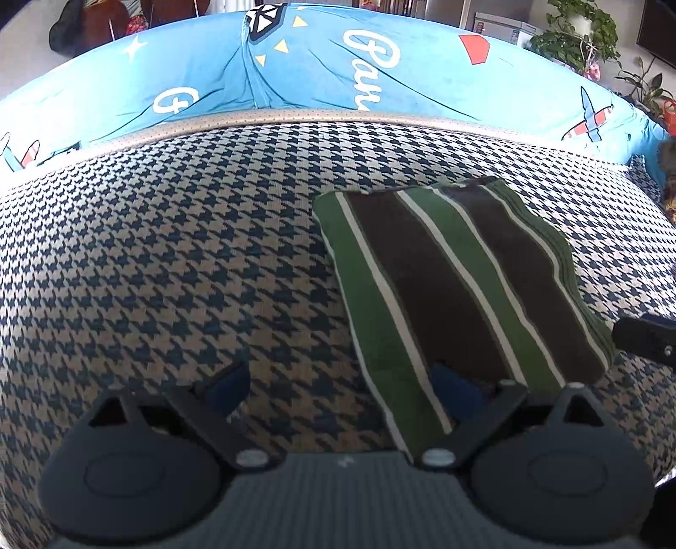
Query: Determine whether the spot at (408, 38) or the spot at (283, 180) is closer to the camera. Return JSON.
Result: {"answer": "spot at (283, 180)"}
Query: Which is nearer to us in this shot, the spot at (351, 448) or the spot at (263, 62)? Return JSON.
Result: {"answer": "spot at (351, 448)"}
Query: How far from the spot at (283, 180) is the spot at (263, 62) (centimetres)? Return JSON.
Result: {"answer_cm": 21.6}
